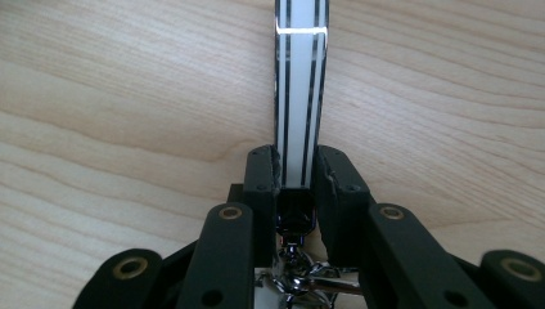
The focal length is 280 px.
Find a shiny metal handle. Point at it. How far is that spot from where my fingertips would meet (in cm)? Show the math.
Where the fingertips would meet: pixel (293, 176), depth ≈ 11.2 cm
Shiny metal handle: pixel (301, 14), depth ≈ 8.0 cm
Forward = object depth − fingertip depth = 8.0 − 11.2 = -3.2 cm
Right of the fingertips ≈ 0.0 cm
Down from the fingertips ≈ -4.9 cm
Straight-line distance = √(forward² + right² + down²) = √((-3.2)² + 0.0² + (-4.9)²) = 5.9 cm
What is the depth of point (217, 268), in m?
0.053
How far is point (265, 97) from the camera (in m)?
0.108
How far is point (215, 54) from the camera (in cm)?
10.6
